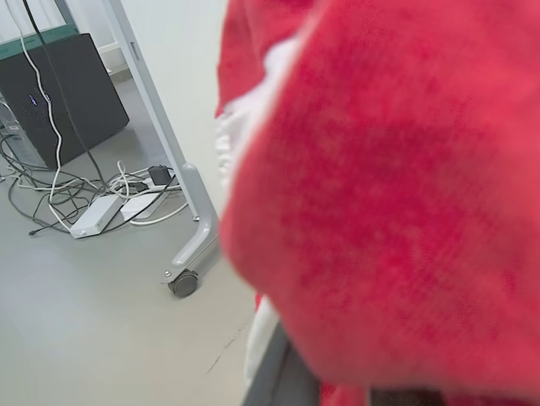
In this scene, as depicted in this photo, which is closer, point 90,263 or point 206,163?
point 206,163

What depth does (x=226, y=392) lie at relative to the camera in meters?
0.67

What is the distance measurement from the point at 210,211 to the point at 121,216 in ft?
1.56

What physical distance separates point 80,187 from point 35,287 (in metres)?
0.56

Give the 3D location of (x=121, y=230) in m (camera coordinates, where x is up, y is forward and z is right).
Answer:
(-0.084, 1.253, -0.437)

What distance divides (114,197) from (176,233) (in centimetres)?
35.5

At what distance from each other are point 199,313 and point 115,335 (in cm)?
18.2

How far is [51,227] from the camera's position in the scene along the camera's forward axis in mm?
1376

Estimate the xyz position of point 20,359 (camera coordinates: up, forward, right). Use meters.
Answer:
(-0.333, 0.892, -0.524)

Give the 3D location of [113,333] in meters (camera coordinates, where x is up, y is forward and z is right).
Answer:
(-0.281, 0.880, -0.331)

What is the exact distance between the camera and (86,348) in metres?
0.86

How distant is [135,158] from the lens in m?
1.73

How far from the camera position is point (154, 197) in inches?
53.26

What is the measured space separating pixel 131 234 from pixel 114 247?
0.199ft

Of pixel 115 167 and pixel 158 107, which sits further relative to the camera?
pixel 115 167

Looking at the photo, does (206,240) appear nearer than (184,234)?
Yes

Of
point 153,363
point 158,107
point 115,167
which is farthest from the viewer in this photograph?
point 115,167

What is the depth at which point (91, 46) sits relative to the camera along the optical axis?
194.7 cm

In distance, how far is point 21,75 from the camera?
1668 millimetres

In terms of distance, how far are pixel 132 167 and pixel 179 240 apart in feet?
2.11

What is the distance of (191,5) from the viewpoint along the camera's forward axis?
0.70 meters

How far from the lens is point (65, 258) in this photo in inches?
47.02

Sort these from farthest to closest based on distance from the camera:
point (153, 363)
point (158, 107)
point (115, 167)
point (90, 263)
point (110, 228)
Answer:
point (115, 167) → point (110, 228) → point (90, 263) → point (158, 107) → point (153, 363)
